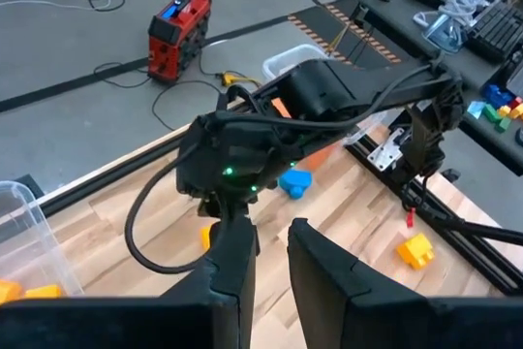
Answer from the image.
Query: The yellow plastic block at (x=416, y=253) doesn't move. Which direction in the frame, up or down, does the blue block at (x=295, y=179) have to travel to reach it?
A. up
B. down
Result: B.
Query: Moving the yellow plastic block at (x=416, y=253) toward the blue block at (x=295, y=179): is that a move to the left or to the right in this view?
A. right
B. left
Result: B.
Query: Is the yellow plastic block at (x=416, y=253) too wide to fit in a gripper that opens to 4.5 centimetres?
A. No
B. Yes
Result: B.
